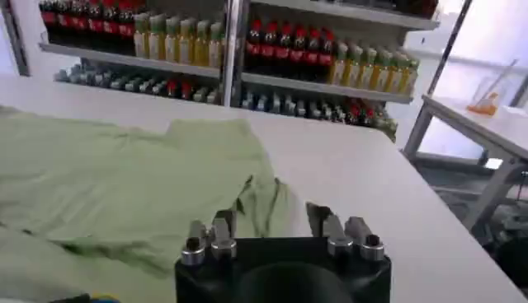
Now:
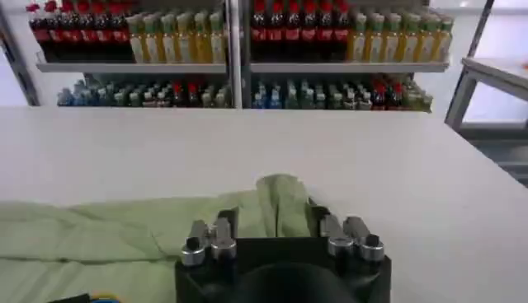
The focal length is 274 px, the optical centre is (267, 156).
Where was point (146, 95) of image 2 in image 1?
[141, 87]
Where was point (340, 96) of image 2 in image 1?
[318, 113]
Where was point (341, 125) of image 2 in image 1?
[309, 130]
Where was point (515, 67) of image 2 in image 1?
[462, 107]
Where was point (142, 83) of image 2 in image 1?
[138, 76]
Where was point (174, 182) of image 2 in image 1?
[172, 152]
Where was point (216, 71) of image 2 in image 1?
[210, 75]
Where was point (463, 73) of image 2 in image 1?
[422, 107]
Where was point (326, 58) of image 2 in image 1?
[309, 78]
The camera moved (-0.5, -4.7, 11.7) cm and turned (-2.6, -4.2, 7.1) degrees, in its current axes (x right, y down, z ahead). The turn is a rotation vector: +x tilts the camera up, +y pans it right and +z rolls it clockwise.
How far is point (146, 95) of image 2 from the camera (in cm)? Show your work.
In image 1: (141, 87)
Lens distortion: small
Without the rotation = (141, 87) rotated by (2.6, 4.2, -7.1) degrees = (155, 91)
Shift in x = 155 - 146 = 9 px, too small to triangulate
Depth ~ 131.5 cm
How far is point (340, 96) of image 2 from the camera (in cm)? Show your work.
In image 1: (318, 113)
Lens distortion: small
Without the rotation = (318, 113) rotated by (2.6, 4.2, -7.1) degrees = (333, 92)
Shift in x = 333 - 340 = -7 px, too small to triangulate
Depth ~ 128.7 cm
